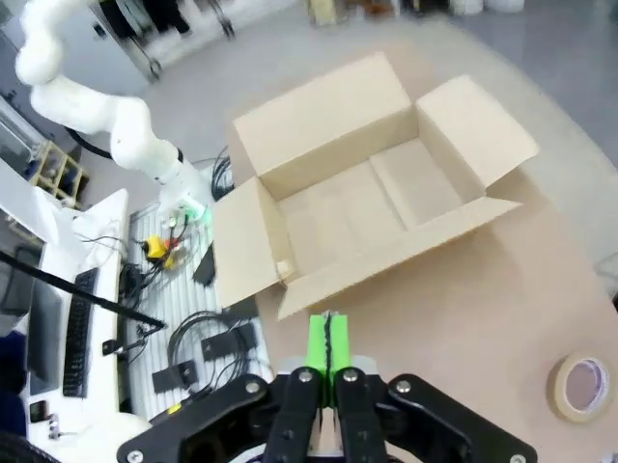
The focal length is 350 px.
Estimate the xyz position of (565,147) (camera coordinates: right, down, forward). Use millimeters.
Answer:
(1398, -510, 1468)

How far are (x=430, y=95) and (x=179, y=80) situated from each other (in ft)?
11.42

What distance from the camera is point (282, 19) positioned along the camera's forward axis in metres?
3.18

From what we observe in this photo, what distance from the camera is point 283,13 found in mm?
3267

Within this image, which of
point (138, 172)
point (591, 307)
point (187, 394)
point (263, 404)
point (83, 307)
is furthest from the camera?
point (138, 172)

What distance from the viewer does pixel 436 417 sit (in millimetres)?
89

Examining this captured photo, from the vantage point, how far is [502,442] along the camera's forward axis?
72 mm

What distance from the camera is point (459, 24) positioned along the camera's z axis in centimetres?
222.4

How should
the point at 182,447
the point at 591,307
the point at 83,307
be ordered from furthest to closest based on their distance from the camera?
1. the point at 83,307
2. the point at 591,307
3. the point at 182,447

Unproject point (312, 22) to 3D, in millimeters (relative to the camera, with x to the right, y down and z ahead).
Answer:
(26, -2138, 2920)

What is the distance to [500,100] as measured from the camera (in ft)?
5.75

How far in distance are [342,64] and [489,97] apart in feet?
1.76

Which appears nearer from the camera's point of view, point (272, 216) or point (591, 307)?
point (591, 307)

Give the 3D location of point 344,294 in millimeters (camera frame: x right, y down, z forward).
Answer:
(61, 96, 604)

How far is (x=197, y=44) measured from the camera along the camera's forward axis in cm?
357.4

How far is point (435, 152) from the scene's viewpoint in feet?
2.12

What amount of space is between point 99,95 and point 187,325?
2.095 feet

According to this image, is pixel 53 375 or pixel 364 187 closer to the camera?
pixel 364 187

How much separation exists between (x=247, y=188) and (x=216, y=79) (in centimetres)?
281.2

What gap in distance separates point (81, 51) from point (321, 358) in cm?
420.2

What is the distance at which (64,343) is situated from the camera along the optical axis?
0.93m

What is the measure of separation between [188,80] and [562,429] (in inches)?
150.54

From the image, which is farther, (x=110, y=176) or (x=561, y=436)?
(x=110, y=176)
